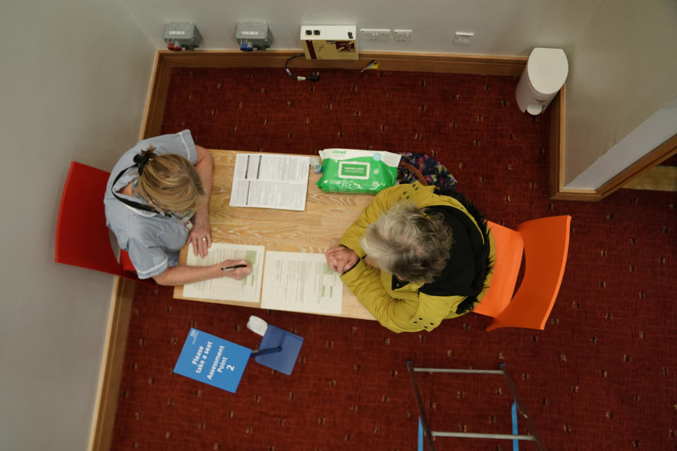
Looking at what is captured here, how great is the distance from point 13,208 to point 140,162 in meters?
0.71

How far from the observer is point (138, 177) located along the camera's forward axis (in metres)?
1.53

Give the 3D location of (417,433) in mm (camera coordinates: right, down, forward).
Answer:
(462, 1209, 2242)

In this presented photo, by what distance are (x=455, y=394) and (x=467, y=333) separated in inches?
14.3

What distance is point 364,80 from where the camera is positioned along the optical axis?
266 cm

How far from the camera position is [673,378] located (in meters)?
2.22

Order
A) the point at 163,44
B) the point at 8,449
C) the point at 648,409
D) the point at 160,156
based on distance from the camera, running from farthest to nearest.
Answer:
the point at 163,44, the point at 648,409, the point at 8,449, the point at 160,156

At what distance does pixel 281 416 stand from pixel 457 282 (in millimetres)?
1544

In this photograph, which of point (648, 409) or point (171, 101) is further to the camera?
point (171, 101)

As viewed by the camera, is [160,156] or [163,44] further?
[163,44]

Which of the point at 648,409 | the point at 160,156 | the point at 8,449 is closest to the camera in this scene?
the point at 160,156

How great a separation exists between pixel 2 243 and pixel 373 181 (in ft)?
5.22

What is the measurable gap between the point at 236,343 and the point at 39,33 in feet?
6.14

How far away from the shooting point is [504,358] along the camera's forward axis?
2.29m

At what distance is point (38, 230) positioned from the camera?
178cm

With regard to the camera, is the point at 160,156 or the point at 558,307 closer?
the point at 160,156

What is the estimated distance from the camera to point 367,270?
159 cm

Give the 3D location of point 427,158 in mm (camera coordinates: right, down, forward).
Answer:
(501, -375, 2166)

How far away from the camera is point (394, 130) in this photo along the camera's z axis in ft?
8.52

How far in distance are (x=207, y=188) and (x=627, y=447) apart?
266 centimetres

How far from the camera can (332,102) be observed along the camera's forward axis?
265 centimetres

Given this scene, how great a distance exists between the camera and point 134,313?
8.13 ft

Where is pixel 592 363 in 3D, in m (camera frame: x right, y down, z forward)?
(1.49, 0.81, 2.26)
